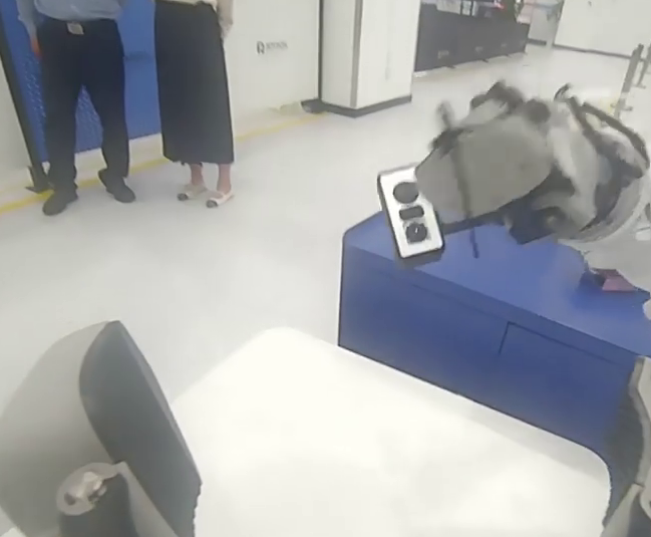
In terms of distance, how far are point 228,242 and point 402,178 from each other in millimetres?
2354

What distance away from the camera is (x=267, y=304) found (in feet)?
6.972

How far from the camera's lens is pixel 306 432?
2.138 ft

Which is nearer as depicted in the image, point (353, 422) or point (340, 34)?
point (353, 422)

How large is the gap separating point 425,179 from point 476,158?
1.01 inches

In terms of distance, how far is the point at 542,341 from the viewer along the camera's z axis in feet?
2.242

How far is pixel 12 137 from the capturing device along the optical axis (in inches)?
117.93

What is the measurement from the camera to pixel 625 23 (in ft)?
19.213

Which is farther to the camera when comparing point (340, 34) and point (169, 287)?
point (340, 34)

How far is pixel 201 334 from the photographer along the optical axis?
194.8 cm

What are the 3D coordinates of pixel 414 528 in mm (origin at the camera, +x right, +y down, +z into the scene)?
(103, 306, 522)

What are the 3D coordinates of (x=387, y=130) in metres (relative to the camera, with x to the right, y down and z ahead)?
(0.585, -1.269, 4.632)

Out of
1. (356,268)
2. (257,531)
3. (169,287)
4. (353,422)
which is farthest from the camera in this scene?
(169,287)

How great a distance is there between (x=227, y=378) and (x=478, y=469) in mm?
396

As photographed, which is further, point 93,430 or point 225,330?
point 225,330

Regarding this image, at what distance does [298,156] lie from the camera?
3923mm

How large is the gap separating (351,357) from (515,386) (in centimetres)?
27.3

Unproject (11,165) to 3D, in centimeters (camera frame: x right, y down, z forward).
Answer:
(-179.9, -58.3, 303.4)

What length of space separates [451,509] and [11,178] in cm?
330.4

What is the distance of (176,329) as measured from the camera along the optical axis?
6.464 ft

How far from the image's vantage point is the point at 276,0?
4246mm

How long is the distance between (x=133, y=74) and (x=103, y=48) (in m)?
0.706

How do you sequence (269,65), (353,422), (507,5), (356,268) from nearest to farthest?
1. (353,422)
2. (356,268)
3. (269,65)
4. (507,5)
